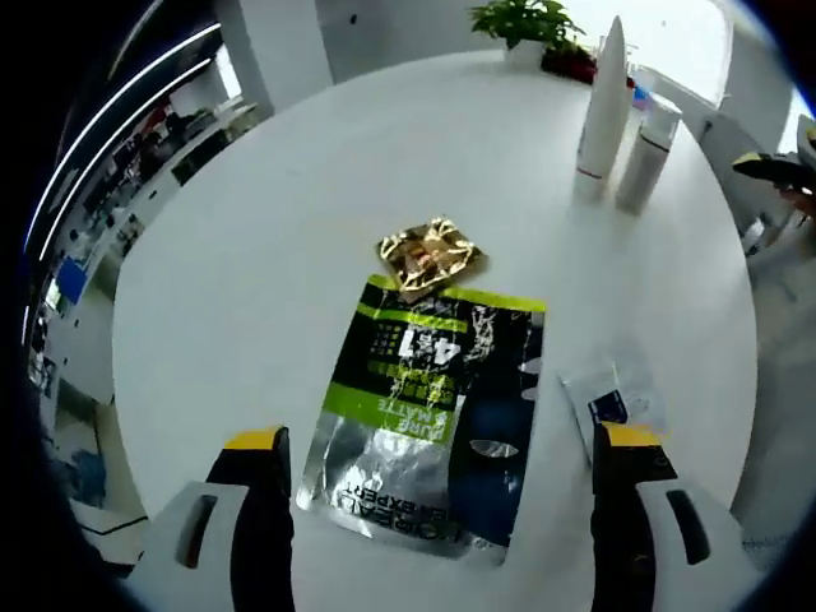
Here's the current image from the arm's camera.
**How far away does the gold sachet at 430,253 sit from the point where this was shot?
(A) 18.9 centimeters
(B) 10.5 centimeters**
A

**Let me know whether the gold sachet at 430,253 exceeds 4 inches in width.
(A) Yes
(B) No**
B

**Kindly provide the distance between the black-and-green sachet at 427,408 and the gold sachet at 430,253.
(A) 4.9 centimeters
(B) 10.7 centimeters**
B

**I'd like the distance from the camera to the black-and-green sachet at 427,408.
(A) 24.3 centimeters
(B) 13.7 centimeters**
B

